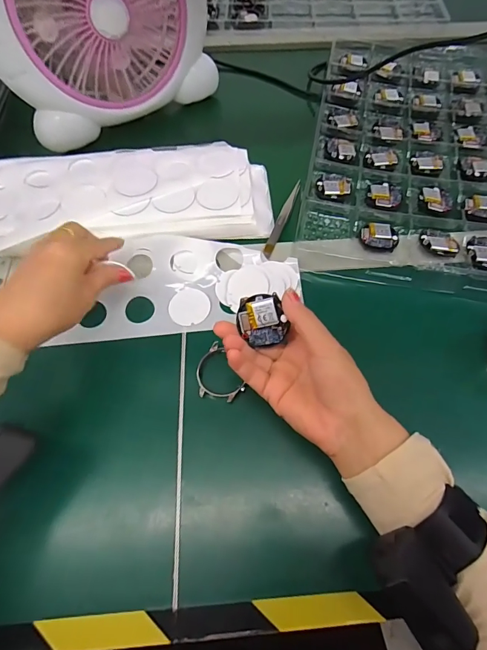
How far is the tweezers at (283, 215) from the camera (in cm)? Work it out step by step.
Edges: (300, 181), (264, 257)
Physical size across the line of sight ~ 9.6 cm
Size in pixels = sqrt((300 - 264)**2 + (257 - 181)**2) = 84 px
Focal length ~ 390 px
Depth = focal length * physical size / size in pixels = 390 * 9.6 / 84 = 44.6 cm
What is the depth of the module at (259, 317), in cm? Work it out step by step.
Edges: (263, 293), (263, 348)
Physical size across the line of sight ~ 4.3 cm
Size in pixels = 348 - 293 = 55 px
Depth = focal length * physical size / size in pixels = 390 * 4.3 / 55 = 30.5 cm
